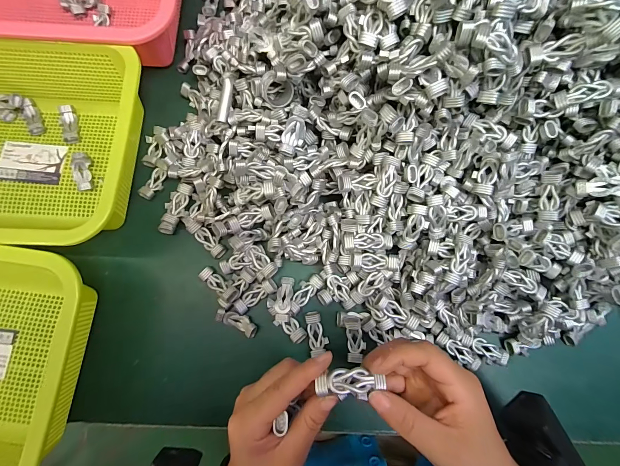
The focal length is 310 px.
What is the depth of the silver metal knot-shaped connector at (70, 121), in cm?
33.9
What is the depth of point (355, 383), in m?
0.198
